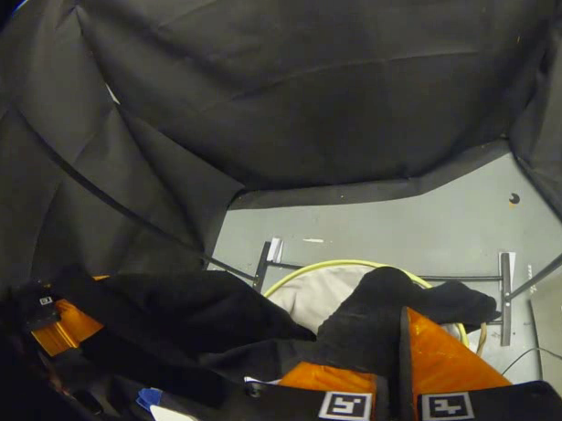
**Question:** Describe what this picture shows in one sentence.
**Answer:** A gripper with orange fingers and black-and-white square markers is at a piece of black cloth, with a pale round item with a yellow rim behind it, on a grey surface surrounded by dark fabric.

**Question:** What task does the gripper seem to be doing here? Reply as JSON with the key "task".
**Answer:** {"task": "handling a piece of black cloth"}

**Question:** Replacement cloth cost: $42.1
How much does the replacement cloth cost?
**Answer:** $42.1

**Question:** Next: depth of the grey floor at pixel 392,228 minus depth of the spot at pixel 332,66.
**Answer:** 28.7 cm

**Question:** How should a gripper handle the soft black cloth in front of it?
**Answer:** Pinch a fold of the fabric gently and lift it slowly so it doesn't snag.

